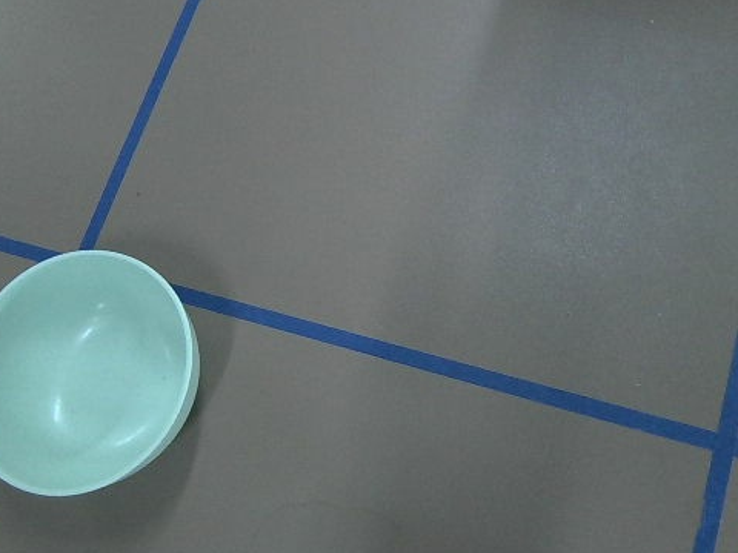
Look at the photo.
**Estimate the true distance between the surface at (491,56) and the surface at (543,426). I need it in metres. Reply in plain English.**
The vector from the surface at (491,56) to the surface at (543,426) has a length of 0.241 metres.

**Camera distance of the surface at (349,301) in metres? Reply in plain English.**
In camera coordinates, the surface at (349,301) has a depth of 0.434 metres.

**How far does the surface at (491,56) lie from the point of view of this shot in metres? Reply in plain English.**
The range from the camera to the surface at (491,56) is 0.470 metres.

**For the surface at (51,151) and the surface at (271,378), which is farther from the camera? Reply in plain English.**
From the camera's viewpoint, the farther of the surface at (51,151) and the surface at (271,378) is the surface at (51,151).

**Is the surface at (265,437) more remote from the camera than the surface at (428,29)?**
No.

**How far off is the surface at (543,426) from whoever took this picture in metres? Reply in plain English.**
The camera depth at the surface at (543,426) is 0.394 metres.

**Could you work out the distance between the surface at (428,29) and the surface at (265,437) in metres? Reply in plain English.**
The vector from the surface at (428,29) to the surface at (265,437) has a length of 0.287 metres.

